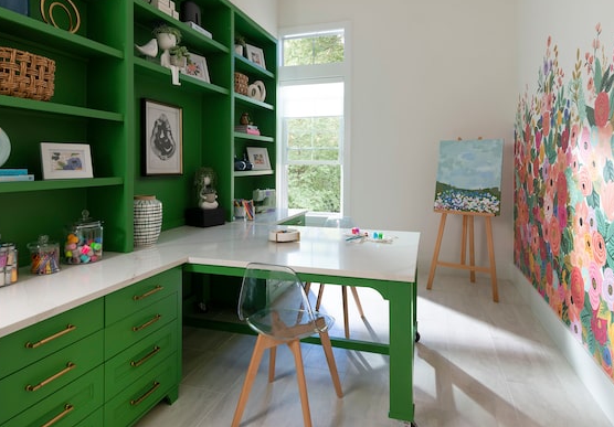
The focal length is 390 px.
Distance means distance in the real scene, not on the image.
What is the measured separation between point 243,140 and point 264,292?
2056mm

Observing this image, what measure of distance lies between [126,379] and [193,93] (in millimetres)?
2105

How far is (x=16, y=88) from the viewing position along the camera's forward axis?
1.52 metres

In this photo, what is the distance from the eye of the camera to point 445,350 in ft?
8.50

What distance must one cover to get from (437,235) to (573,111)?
1958 mm

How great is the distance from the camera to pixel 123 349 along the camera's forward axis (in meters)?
1.66

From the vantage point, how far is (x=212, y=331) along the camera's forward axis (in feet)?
9.54

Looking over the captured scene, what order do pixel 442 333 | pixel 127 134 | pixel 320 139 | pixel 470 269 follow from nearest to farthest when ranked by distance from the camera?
pixel 127 134
pixel 442 333
pixel 470 269
pixel 320 139

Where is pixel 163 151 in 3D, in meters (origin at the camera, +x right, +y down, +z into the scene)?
(-0.98, -0.44, 2.65)

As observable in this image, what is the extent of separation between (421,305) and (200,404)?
2.05 meters

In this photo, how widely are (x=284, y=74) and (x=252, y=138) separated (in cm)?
138

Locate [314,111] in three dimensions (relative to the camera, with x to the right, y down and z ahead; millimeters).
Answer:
(92, -1209, 4450)

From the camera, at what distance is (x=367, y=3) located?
410cm

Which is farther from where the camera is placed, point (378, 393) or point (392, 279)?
point (378, 393)

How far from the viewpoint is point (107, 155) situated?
2074 mm

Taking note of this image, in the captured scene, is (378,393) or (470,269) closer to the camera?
(378,393)

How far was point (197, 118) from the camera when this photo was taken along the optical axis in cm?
309

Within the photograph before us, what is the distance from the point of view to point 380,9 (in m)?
4.07

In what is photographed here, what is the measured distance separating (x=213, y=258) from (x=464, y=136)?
3101 mm

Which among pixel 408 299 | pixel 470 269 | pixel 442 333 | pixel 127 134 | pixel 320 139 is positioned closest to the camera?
pixel 408 299

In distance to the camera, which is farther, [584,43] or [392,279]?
[584,43]

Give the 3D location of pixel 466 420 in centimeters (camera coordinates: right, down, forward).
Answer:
(76, 97, 189)

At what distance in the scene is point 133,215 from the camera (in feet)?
7.07
